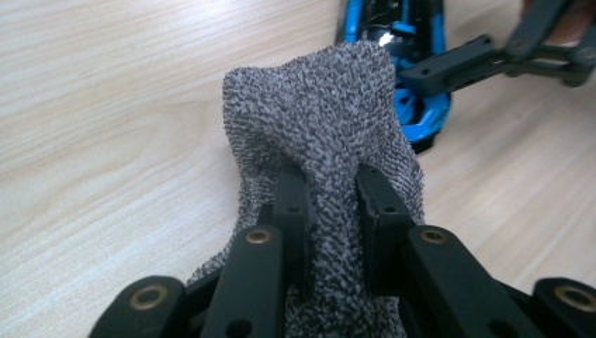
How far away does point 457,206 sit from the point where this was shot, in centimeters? ~17.0 cm
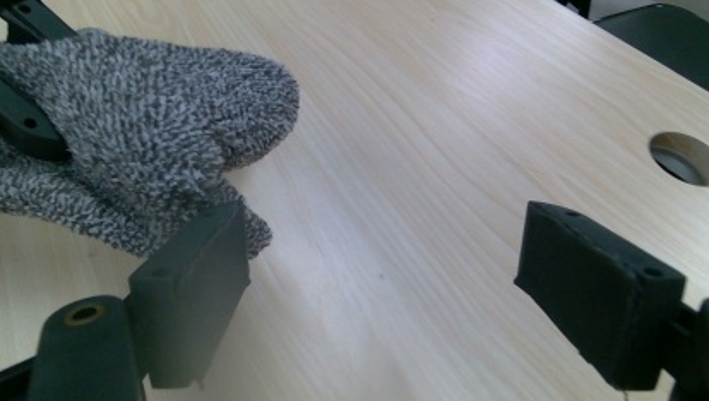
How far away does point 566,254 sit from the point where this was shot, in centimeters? ~7.2 cm
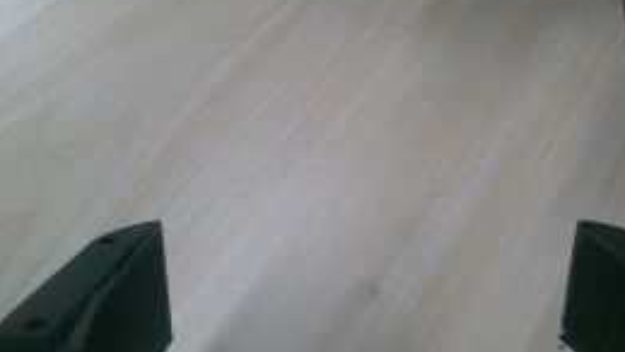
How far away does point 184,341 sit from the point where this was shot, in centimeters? ~12.9 cm
